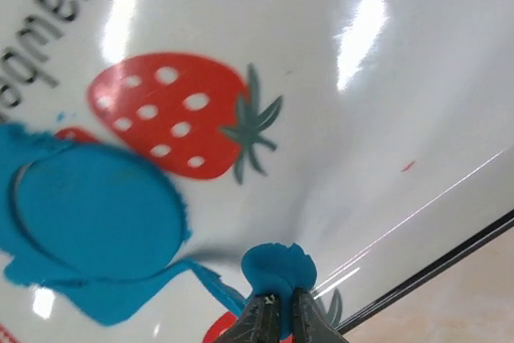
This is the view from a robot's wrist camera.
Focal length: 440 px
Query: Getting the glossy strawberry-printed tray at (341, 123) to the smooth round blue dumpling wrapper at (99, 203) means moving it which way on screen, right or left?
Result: Left.
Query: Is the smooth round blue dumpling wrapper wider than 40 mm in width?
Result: Yes.
